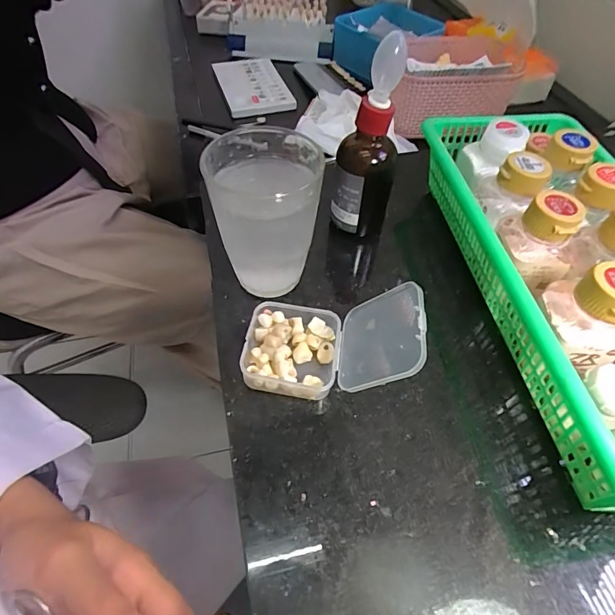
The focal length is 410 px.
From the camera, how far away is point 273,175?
24.9cm

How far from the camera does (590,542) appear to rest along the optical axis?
19.8cm

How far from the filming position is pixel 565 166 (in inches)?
10.95

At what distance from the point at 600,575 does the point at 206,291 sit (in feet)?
1.639

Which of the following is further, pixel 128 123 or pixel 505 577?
pixel 128 123

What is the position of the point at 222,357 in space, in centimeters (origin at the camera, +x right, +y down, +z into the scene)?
(-5.4, 3.1, 25.7)

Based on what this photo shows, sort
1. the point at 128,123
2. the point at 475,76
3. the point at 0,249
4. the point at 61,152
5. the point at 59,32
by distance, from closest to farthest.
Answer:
the point at 475,76, the point at 0,249, the point at 61,152, the point at 128,123, the point at 59,32

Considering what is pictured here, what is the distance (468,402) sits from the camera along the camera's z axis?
0.242 meters

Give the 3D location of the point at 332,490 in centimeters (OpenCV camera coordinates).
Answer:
(1.3, 9.3, 20.7)

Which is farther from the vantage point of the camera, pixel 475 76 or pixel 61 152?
pixel 61 152

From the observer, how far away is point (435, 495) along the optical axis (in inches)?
8.23

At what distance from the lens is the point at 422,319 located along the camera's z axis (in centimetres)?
20.6

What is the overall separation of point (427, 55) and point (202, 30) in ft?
1.512

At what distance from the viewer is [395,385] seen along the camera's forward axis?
244 mm

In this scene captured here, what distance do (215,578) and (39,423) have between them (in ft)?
0.691

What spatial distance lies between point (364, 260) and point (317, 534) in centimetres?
20.8

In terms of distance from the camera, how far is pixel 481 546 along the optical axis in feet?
0.646

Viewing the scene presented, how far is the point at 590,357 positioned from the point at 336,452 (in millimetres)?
147

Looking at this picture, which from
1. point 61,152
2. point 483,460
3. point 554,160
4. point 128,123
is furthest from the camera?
point 128,123

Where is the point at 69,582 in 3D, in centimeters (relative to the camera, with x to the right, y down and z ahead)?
(-10.6, 12.2, 18.1)

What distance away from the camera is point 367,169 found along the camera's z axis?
0.279 m

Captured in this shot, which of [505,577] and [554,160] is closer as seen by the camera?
[505,577]

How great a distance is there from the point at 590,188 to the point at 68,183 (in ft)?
2.051
